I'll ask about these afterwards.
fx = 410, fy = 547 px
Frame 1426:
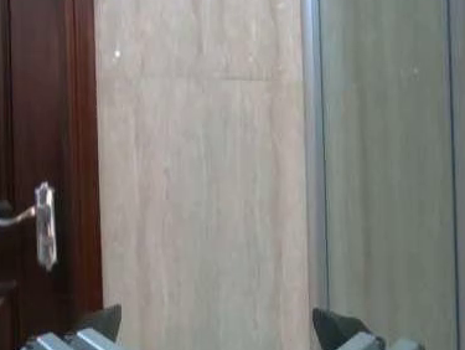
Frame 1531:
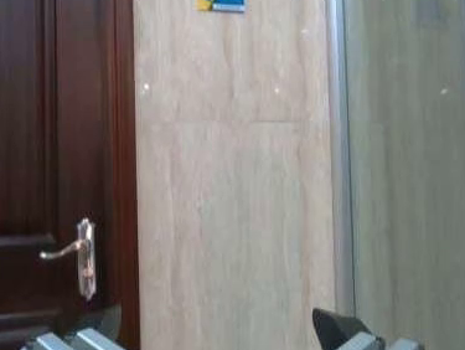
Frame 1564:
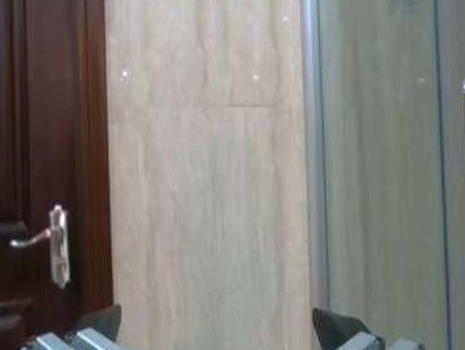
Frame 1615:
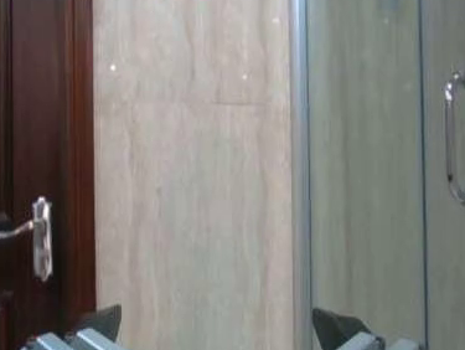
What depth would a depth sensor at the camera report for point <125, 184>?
915 mm
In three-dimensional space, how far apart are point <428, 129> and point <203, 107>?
490 mm
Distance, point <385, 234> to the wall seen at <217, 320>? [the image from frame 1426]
388 mm
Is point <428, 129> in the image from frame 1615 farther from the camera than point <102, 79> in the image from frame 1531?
no
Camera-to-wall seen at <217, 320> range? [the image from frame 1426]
926 mm
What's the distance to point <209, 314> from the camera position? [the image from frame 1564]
959 mm
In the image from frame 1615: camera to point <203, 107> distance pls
989 mm
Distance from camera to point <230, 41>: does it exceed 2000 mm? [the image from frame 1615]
no
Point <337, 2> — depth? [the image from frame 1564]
1034 mm
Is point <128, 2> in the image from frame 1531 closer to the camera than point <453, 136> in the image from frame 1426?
no
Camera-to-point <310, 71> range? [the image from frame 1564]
1057 mm
